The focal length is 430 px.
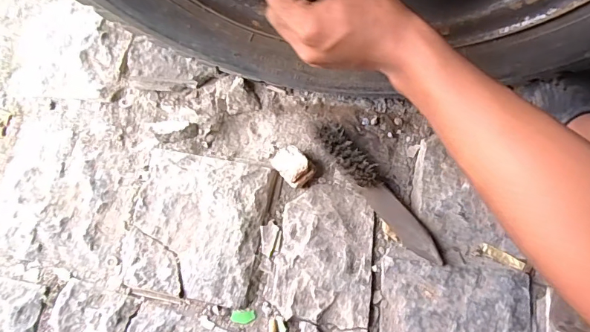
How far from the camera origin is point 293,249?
20.97 inches

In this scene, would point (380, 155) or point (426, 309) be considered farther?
point (380, 155)

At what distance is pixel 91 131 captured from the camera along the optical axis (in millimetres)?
593

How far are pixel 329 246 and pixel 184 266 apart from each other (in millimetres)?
183

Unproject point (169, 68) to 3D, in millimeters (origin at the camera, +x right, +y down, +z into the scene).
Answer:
(-174, -135, 593)

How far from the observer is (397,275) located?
52.8cm

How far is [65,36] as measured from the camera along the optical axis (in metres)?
0.63

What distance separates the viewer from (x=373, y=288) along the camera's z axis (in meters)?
0.52

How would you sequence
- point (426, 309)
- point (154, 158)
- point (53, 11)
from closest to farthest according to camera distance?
point (426, 309), point (154, 158), point (53, 11)

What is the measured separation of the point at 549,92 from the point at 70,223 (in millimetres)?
614

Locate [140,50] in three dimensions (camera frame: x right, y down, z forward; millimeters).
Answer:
(-212, -158, 589)

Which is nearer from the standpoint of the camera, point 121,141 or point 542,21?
point 542,21

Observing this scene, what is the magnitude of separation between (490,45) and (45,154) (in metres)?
0.57

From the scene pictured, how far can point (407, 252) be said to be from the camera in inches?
21.26

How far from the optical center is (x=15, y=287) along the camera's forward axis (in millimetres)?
529

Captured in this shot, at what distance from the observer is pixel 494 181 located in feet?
0.95

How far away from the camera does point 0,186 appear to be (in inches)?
22.74

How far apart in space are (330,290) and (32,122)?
47.5 centimetres

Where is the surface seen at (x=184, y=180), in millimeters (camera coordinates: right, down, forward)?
(-143, 19, 557)

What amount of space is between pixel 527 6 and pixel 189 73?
414 mm

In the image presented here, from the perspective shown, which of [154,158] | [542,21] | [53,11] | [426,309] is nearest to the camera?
[542,21]

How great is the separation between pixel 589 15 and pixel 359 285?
363 millimetres

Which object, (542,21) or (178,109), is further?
(178,109)
